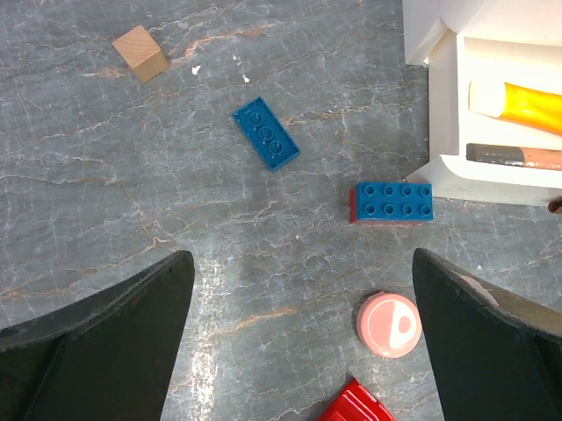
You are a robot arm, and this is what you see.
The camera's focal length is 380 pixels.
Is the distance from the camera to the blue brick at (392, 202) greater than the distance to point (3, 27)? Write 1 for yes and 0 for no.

0

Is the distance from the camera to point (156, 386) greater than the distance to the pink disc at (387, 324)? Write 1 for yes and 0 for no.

0

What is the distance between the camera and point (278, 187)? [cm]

Its depth is about 34.9 cm.

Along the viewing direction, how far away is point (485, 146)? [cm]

32.3 cm.

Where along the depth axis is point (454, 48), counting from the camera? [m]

It's roughly 0.300 m from the lens.

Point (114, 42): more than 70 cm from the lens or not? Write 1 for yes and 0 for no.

0

